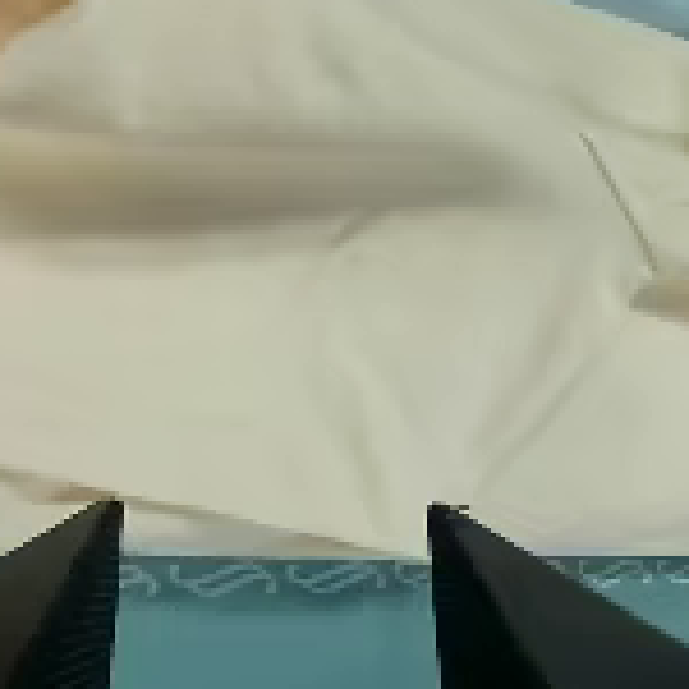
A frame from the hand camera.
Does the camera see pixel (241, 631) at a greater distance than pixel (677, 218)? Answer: No
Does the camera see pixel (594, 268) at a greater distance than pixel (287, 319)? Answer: Yes
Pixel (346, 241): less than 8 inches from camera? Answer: No
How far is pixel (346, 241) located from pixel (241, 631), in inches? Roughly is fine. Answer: 4 inches
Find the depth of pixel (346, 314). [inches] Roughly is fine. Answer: 12 inches
